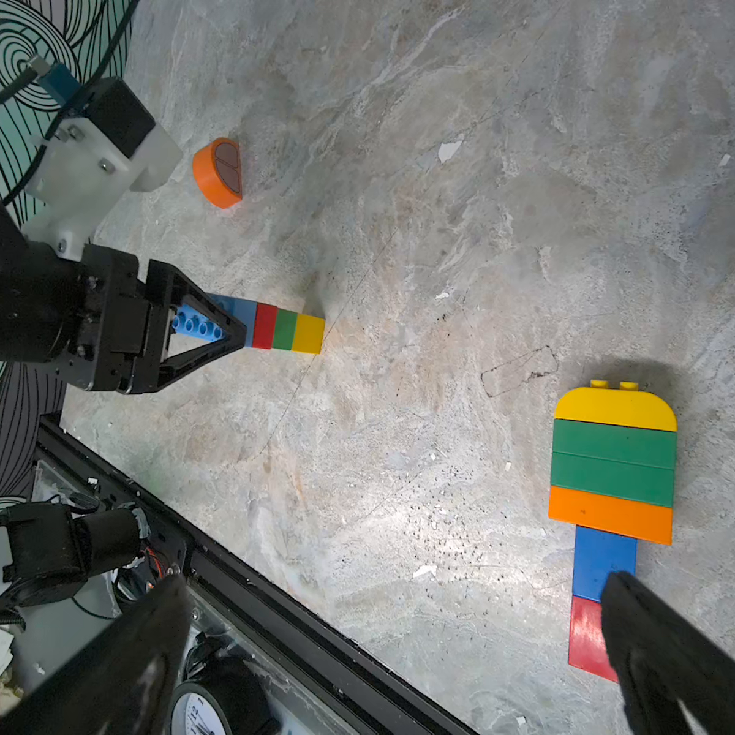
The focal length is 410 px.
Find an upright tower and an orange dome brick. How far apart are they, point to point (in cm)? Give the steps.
Upright tower: pixel (291, 330), depth ≈ 35.2 cm
Orange dome brick: pixel (219, 172), depth ≈ 43.9 cm
Difference in the image plane ≈ 19.0 cm
Depth difference = 43.9 - 35.2 = 8.7 cm
Distance = sqrt(difference in the image plane^2 + depth difference^2) = sqrt(19.0^2 + 8.7^2) = 20.9 cm
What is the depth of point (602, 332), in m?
0.276
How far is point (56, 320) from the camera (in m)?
0.206
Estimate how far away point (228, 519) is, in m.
0.438
